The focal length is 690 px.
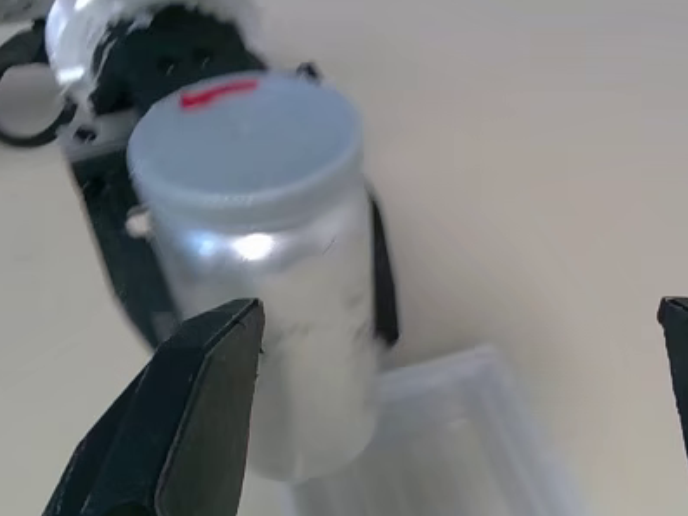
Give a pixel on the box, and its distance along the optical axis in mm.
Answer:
[444, 477], 272 mm

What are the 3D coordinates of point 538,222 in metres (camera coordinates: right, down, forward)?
(0.109, -0.020, 0.375)

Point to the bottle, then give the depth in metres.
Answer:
(255, 265), 0.140 metres

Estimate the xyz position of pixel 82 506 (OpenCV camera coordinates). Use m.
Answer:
(-0.028, 0.027, 0.076)

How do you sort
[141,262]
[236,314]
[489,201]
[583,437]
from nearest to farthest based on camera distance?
[236,314] < [141,262] < [583,437] < [489,201]

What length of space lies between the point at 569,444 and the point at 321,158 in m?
0.200

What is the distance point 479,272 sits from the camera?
0.351m

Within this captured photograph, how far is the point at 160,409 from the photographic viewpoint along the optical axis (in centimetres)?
8.9

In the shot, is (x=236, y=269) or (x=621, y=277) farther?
(x=621, y=277)

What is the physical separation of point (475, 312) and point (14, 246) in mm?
239

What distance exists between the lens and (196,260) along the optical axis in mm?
142

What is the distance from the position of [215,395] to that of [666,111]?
1.421 feet

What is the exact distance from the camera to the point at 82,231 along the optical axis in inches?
14.82

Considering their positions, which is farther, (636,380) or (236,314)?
(636,380)

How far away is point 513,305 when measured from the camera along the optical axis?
335mm

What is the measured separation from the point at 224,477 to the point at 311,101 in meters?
0.088

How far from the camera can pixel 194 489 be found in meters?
0.088

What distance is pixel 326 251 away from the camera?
0.143m

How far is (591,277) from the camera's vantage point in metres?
0.347
